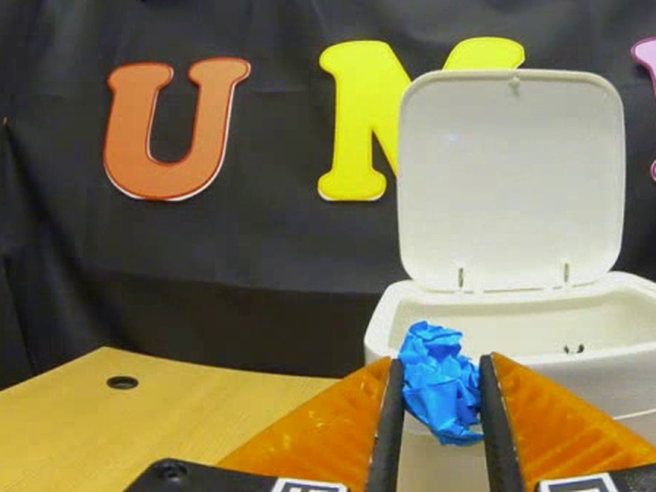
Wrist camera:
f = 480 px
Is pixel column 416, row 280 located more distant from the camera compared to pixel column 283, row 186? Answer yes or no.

No

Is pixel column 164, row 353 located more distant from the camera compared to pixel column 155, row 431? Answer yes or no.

Yes

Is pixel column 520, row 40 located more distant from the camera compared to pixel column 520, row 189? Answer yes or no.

Yes

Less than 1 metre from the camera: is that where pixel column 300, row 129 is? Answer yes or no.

Yes

